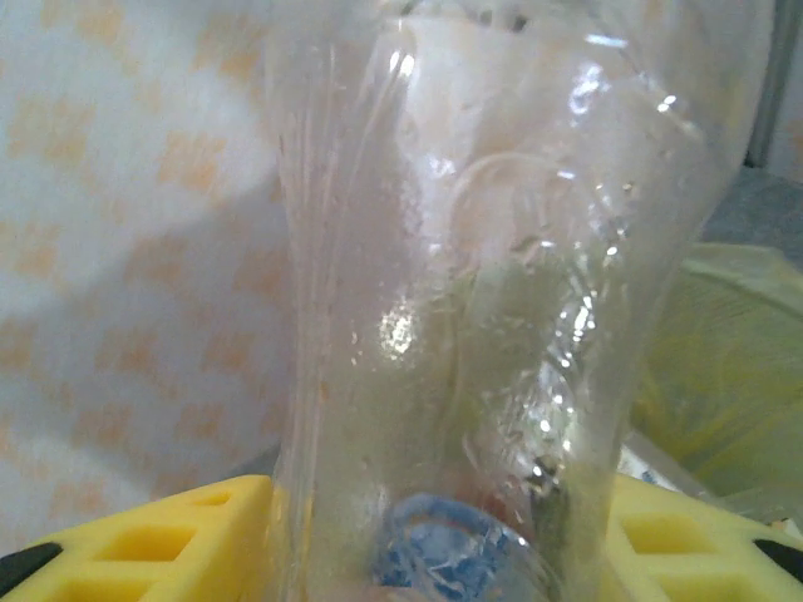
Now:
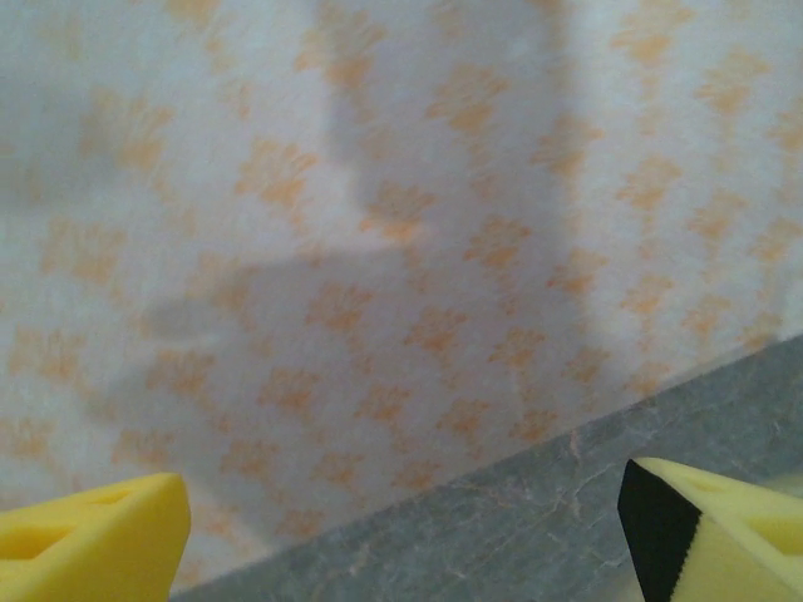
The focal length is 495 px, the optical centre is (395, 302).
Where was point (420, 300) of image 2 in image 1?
[238, 244]
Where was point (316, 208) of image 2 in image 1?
[106, 163]
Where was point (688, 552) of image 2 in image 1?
on the gripper
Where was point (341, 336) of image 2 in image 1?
[167, 289]
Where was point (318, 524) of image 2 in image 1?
[195, 483]
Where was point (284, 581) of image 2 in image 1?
hidden
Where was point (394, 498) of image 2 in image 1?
[266, 444]
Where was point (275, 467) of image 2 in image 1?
[133, 431]
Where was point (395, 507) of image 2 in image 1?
[269, 452]
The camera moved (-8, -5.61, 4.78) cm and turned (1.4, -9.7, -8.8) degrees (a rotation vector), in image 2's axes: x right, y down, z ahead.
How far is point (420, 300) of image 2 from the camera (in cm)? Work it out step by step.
In image 1: (238, 244)
Lens distortion: small
Corrected for the turn = (238, 244) rotated by (-1.4, 9.7, 8.8) degrees = (336, 242)
Shift in x = 336 - 420 = -84 px
Pixels from centre = 336 - 395 = -59 px
Depth = (focal length * move right - pixels from centre * move ahead) / shift = (495 * (-8) - (-59) * 4.78) / (-84) = (-3960 - (-282.02)) / (-84) = -3677.98 / (-84) = 43.8 cm
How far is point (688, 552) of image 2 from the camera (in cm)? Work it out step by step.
In image 1: it moves with the camera, so can't triangulate
Estimated depth ~ 7.2 cm
